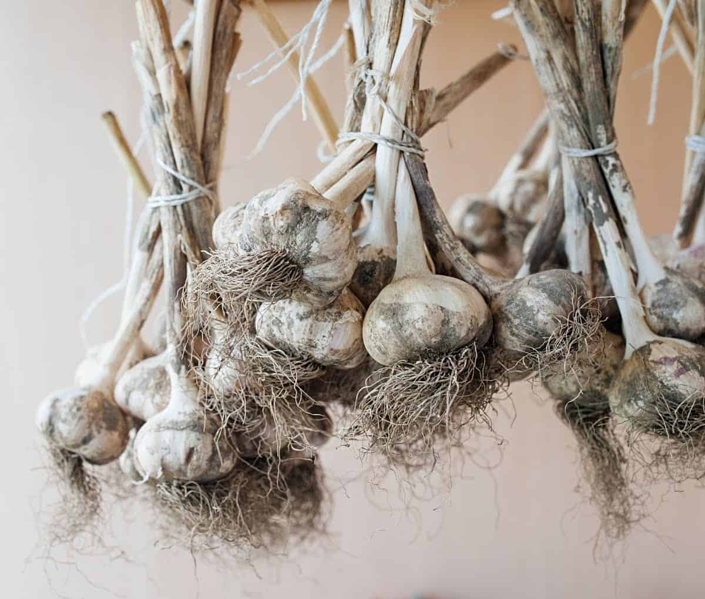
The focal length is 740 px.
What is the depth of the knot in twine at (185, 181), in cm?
55.0
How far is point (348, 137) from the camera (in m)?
0.513
